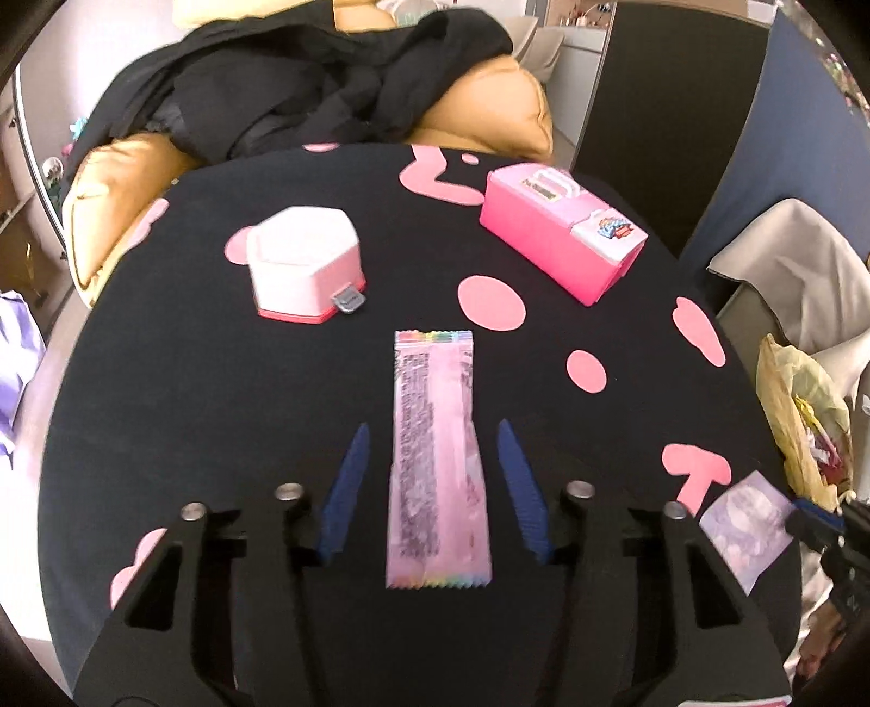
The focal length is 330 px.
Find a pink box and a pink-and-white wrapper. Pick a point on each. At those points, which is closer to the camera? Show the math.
Pink box: at (581, 241), depth: about 18.1 cm
Pink-and-white wrapper: at (439, 528), depth: about 11.6 cm
Comparison: 11.6 < 18.1
Closer to the camera: pink-and-white wrapper
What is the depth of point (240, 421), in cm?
13.1
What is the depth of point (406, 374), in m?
0.16
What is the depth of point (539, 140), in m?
0.35
